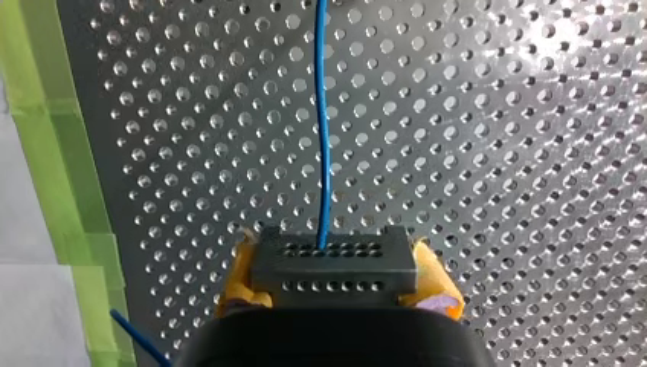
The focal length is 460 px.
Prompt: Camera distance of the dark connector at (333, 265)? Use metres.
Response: 0.114 metres

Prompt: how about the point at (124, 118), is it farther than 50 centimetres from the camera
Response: Nope

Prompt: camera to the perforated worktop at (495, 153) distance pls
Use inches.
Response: 12.4 inches

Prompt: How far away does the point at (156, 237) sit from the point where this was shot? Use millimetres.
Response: 349 millimetres

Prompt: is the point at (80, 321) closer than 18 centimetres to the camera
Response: Nope

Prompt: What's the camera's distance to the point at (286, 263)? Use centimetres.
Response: 11.5 centimetres

